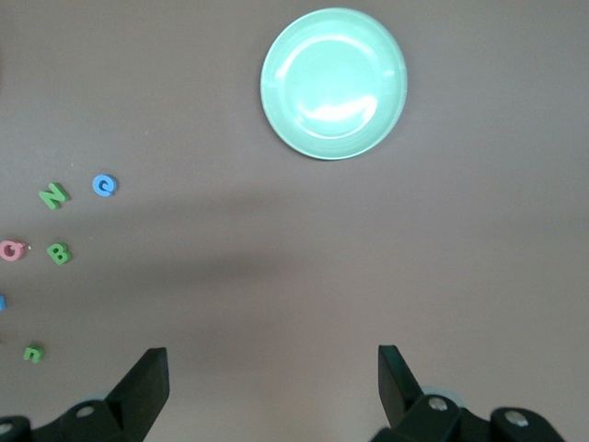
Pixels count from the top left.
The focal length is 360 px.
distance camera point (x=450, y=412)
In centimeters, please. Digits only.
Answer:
9.9
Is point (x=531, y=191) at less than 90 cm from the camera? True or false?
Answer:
True
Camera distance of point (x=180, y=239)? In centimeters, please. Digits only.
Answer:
54.9
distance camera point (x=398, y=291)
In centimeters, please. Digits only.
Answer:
56.1
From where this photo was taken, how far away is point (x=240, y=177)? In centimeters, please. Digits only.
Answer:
53.1
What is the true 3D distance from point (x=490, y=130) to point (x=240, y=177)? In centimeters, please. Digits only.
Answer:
37.2
